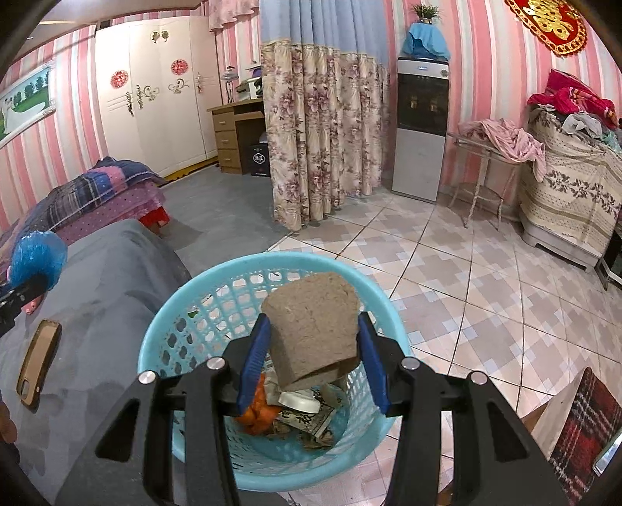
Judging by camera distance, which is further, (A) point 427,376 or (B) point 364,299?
(B) point 364,299

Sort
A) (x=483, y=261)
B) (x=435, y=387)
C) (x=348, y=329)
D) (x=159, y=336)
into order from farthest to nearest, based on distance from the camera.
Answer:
(x=483, y=261) → (x=159, y=336) → (x=348, y=329) → (x=435, y=387)

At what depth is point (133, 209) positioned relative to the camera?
3.460 feet

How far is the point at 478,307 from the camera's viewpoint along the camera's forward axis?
80.0cm

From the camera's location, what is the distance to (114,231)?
0.387m

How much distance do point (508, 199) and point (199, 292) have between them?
206.3 cm

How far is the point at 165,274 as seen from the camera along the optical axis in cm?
39.7

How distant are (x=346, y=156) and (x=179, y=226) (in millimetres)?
1195

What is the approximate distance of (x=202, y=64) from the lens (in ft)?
6.738

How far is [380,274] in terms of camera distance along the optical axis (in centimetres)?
100.4

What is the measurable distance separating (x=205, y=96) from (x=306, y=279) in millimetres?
3257

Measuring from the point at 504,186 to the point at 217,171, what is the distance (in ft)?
9.299

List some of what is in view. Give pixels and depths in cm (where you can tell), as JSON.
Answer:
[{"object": "tan phone case", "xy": [37, 362]}, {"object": "basket", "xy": [171, 335], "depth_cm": 22.3}, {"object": "bag", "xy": [37, 259]}, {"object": "white lid", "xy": [299, 401], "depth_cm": 28.9}, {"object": "brown paper cup", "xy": [311, 331], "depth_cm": 11.1}]

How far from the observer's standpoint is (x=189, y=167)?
2560 mm

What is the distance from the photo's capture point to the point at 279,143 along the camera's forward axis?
0.955 meters

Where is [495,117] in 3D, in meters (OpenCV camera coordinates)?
(1.373, -1.028, 1.154)

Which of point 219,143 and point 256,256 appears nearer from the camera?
point 256,256

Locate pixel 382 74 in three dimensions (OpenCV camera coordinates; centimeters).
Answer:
(52.5, -133.0, 133.9)
